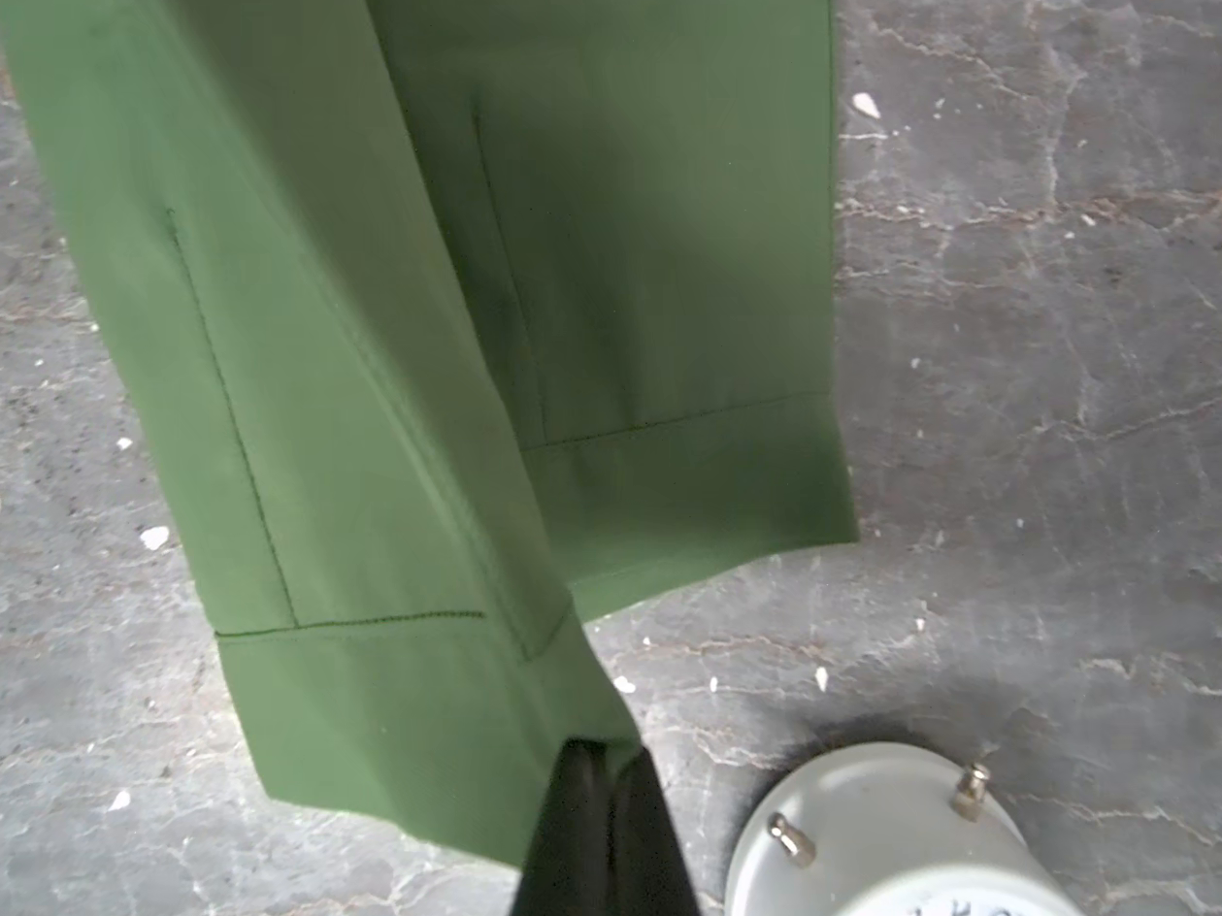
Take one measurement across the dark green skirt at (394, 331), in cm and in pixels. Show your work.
Real size ≈ 20.6 cm
Edge pixels: (107, 345), (830, 311)
Apparent size = sqrt((830 - 107)^2 + (345 - 311)^2) = 724 px
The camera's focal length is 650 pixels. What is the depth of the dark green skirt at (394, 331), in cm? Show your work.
Distance from the camera = focal length * real size / apparent size = 650 * 20.6 / 724 = 18.5 cm
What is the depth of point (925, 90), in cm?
19.8
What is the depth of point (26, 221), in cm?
19.3
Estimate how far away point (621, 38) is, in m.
0.192
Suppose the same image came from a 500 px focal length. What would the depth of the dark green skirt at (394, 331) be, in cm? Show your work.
Distance from the camera = focal length * real size / apparent size = 500 * 20.6 / 724 = 14.2 cm
